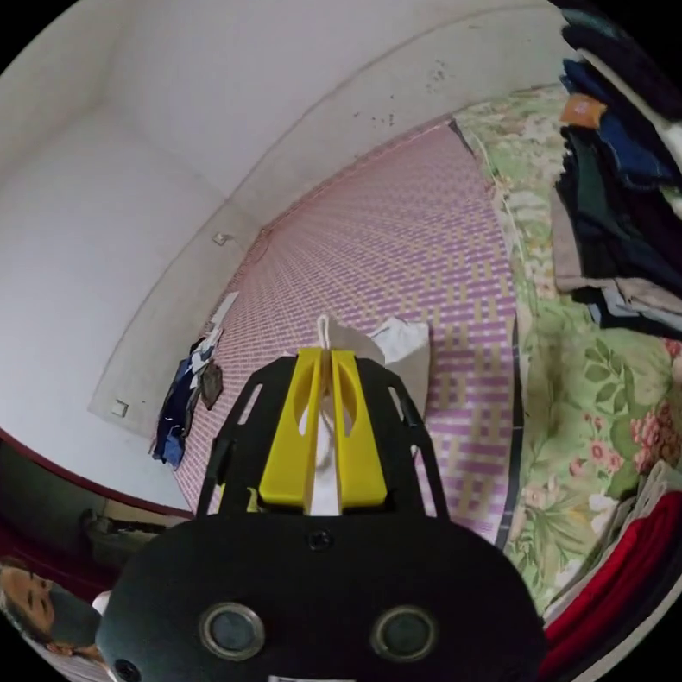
I want to know how far the point at (x=384, y=188) is from the camera. (Unit: m) Round it.
About 1.0 m.

camera to the point at (x=200, y=177) distance pls
(Unit: m) Round it.
About 1.7 m.

Can you estimate how far the point at (x=159, y=243) is from the point at (x=200, y=177)? (Unit: m) Round it.
About 0.8 m.

